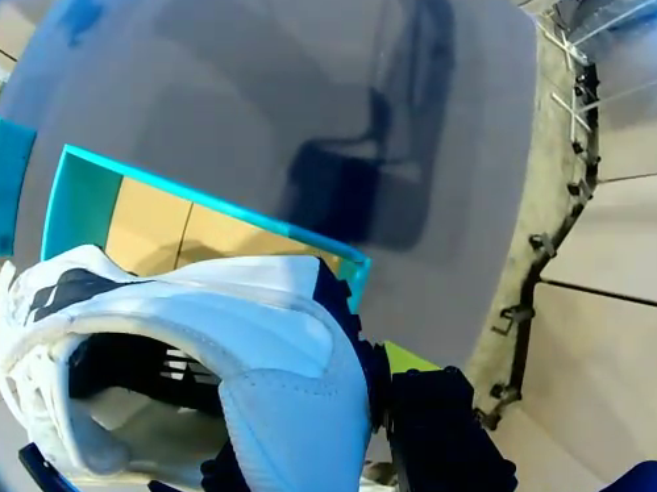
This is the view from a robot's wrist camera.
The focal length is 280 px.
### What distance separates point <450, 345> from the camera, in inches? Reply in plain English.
Looking through the camera, point <450, 345> is about 14.4in away.

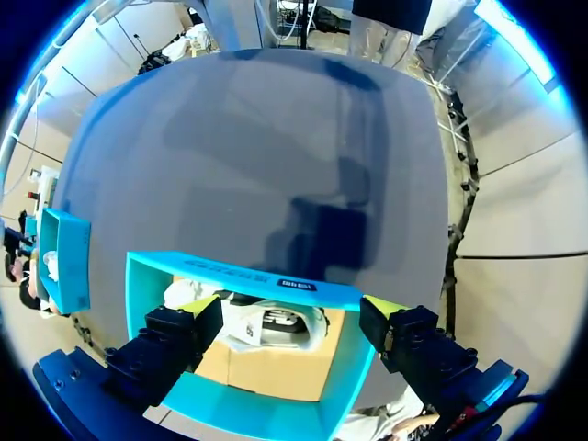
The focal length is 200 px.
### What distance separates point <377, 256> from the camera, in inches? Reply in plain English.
Looking through the camera, point <377, 256> is about 13.8in away.

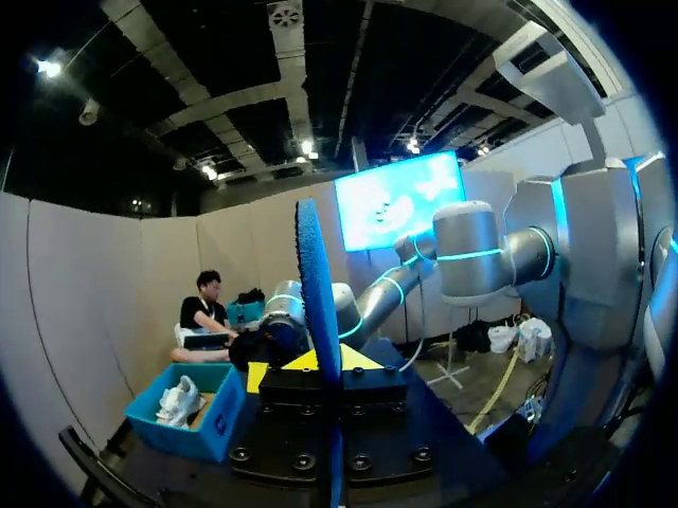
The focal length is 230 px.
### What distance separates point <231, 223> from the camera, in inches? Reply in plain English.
Looking through the camera, point <231, 223> is about 94.7in away.

